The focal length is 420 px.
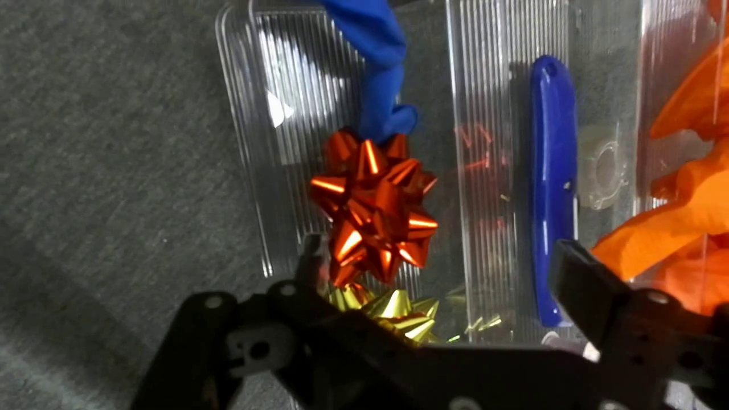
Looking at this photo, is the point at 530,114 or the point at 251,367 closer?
the point at 251,367

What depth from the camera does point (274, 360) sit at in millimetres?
117

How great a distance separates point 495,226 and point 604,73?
0.094 metres

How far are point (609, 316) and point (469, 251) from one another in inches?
3.11

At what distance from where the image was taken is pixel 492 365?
89 mm

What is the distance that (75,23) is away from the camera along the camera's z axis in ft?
0.451

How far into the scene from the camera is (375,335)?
89 mm

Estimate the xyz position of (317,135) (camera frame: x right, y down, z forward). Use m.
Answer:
(-0.021, -0.032, 0.187)

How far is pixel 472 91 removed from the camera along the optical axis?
7.32 inches

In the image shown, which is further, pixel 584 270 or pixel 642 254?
pixel 642 254

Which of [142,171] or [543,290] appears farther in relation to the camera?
[543,290]

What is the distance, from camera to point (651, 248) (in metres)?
0.181

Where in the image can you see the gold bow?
[406, 316]

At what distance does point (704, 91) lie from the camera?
171mm

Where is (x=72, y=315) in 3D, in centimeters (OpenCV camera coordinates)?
(-10.4, 3.9, 14.9)

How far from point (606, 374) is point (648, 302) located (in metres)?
0.048

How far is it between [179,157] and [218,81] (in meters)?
0.034

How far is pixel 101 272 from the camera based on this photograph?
0.501ft
